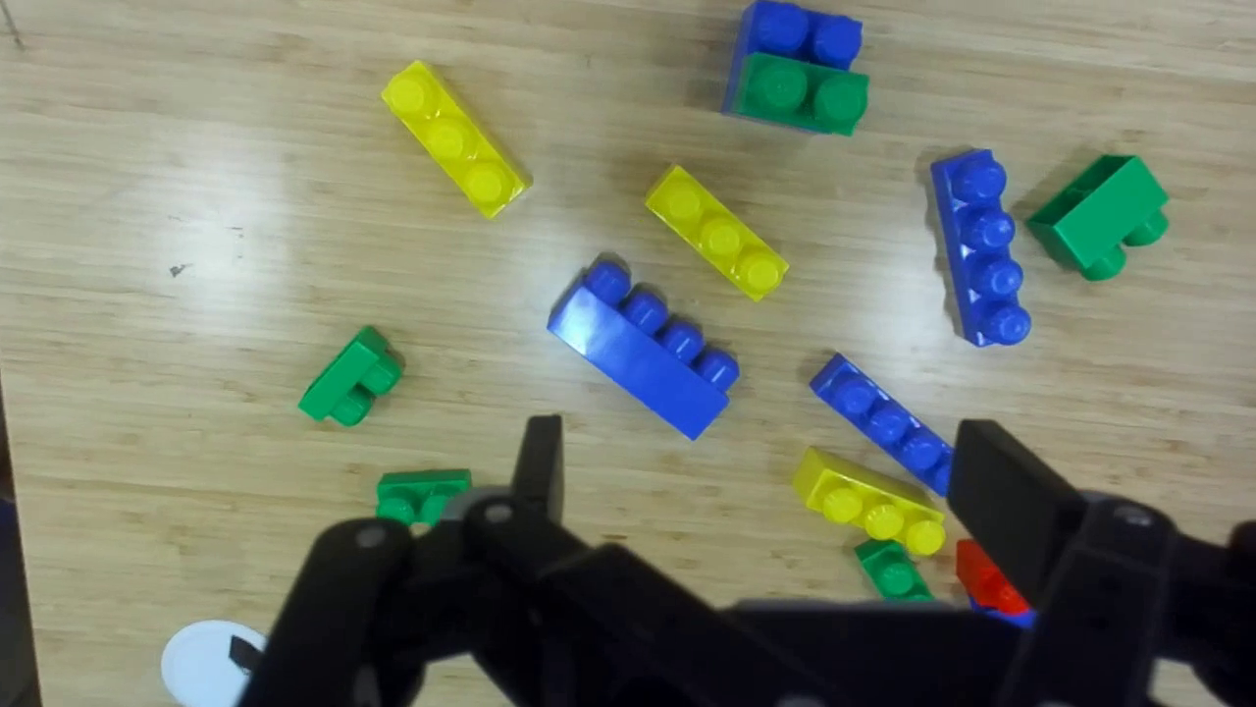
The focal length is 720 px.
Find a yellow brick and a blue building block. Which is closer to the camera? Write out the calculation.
Yellow brick: at (682, 202), depth ≈ 41.6 cm
Blue building block: at (608, 317), depth ≈ 46.3 cm
Compare the depths: 41.6 < 46.3
Answer: yellow brick
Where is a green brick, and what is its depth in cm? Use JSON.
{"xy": [1101, 214], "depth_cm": 44.7}
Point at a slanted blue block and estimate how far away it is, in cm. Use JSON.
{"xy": [844, 386], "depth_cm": 47.5}
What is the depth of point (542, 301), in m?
0.489
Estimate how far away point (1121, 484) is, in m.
0.535
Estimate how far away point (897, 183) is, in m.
0.472
